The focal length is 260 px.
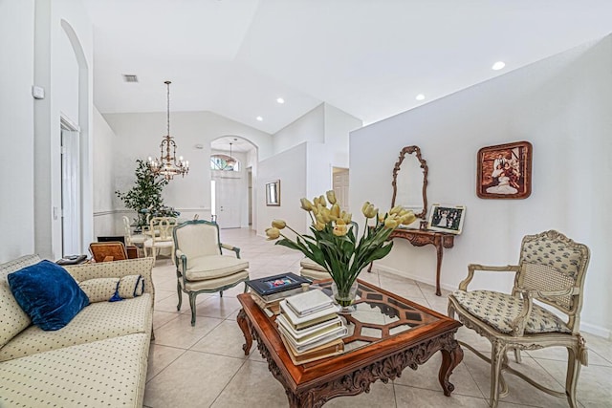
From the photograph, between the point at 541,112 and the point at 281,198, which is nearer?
the point at 541,112

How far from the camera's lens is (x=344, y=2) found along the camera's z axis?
3379 millimetres

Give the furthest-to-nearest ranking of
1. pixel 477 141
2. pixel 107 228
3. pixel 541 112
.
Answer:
pixel 107 228, pixel 477 141, pixel 541 112

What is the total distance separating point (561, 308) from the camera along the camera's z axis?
1647mm

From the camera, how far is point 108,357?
48.4 inches

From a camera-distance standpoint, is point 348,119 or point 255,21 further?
point 348,119

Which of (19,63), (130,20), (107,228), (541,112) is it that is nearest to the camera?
(19,63)

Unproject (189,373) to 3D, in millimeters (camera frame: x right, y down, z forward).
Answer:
(-796, 1159, 1789)

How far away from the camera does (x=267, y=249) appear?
618cm

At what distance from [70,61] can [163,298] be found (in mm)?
3092

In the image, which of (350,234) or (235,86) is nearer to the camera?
(350,234)

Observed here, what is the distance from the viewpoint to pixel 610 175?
86.4 inches

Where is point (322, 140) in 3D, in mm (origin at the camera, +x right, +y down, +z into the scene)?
(412, -1553, 6430)

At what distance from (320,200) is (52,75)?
293cm

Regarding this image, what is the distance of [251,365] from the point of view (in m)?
1.88

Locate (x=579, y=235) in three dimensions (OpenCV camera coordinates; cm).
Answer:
(248, 29, 236)

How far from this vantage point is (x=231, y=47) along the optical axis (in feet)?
15.9

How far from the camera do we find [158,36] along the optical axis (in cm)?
427

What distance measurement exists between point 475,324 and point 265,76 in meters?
5.78

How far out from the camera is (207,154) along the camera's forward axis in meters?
7.81

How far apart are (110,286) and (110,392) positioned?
1.16 m

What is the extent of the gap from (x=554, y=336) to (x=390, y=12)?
3772 millimetres

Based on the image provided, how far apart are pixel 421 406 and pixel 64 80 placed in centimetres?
449
